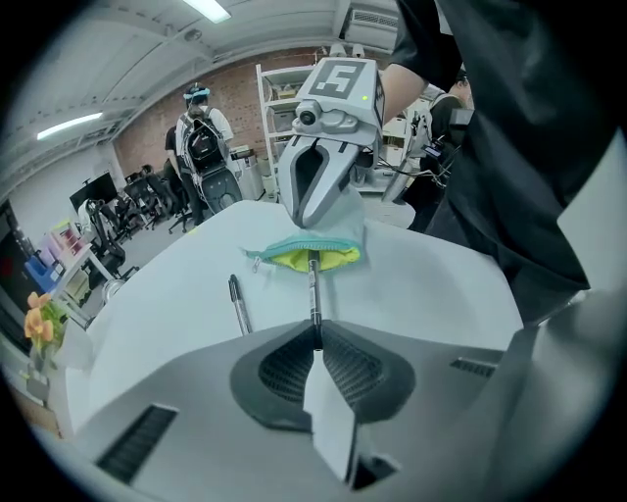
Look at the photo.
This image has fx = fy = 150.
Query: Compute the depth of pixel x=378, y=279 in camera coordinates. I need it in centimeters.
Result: Looks like 18.8 cm.
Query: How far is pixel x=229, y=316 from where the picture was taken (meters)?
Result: I'd say 0.156 m.
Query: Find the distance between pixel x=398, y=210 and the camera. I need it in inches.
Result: Looks like 80.5 in.
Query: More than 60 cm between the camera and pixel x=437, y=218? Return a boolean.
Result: false
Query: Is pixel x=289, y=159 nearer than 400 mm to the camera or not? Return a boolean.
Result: true
